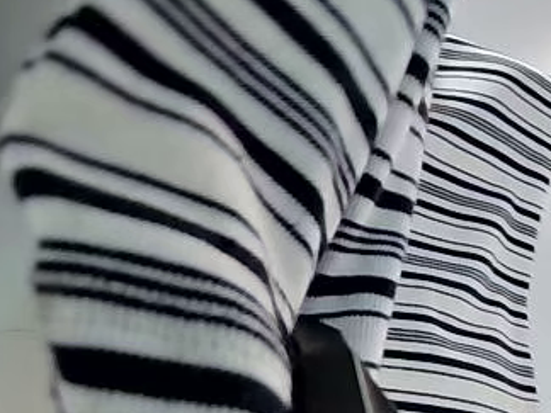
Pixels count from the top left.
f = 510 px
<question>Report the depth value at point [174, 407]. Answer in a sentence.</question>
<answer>It's roughly 2.2 inches from the lens.</answer>
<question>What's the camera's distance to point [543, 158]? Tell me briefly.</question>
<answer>11.2 inches or so.</answer>
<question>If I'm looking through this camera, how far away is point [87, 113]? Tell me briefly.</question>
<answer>Maybe 2.7 inches.</answer>
